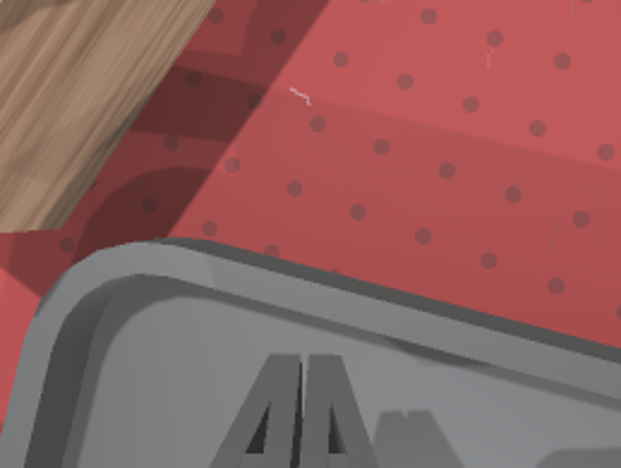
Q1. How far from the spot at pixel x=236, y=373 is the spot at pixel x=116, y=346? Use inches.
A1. 0.9in.

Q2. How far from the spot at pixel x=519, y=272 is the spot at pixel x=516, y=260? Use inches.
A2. 0.1in.

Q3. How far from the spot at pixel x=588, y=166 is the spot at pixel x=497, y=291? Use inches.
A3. 1.1in.

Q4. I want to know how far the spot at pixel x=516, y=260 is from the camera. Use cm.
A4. 15.8cm.

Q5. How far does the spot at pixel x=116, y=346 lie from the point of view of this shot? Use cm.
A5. 17.1cm.

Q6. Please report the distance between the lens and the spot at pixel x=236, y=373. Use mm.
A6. 166mm.

